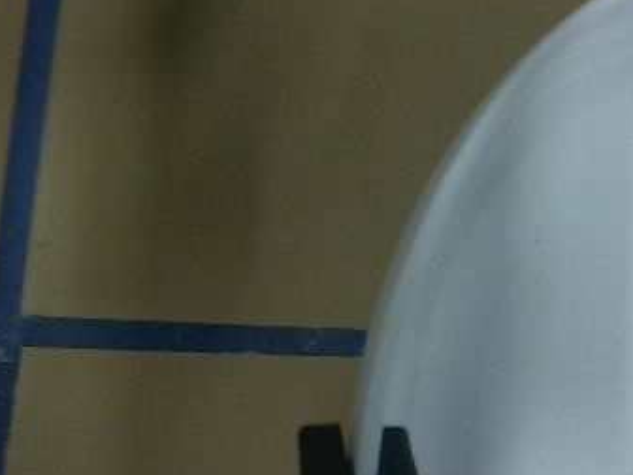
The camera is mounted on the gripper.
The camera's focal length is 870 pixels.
Question: ok so point (500,70) and point (31,457), which one is further away from the camera in this shot
Answer: Point (500,70).

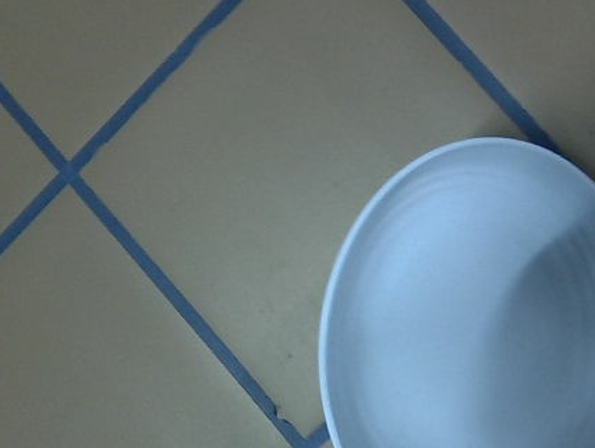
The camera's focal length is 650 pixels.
Question: ok so point (297,110) and point (372,297), which one is further away from the camera in this shot
Answer: Point (297,110).

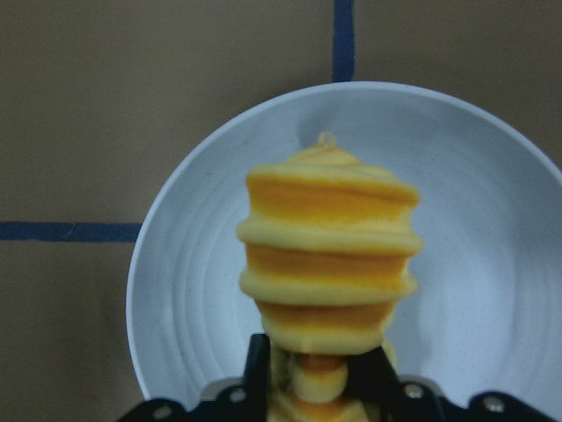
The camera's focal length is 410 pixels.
Question: ok so point (162,147) and point (542,158), which one is further away from the camera in this shot
Answer: Point (162,147).

